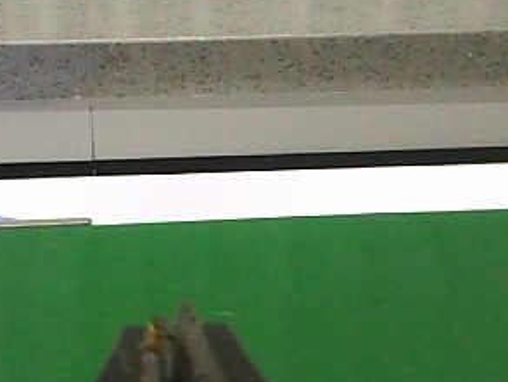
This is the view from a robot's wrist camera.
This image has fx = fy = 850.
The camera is 255 mm above the work surface.
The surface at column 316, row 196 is 0 mm above the work surface.
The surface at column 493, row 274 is 65 mm above the work surface.
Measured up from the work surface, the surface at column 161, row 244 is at 65 mm.
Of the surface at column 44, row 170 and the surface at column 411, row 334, the surface at column 411, row 334 is higher.
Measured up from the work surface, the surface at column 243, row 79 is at 63 mm.
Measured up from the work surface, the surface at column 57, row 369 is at 64 mm.
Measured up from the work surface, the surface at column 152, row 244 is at 65 mm.
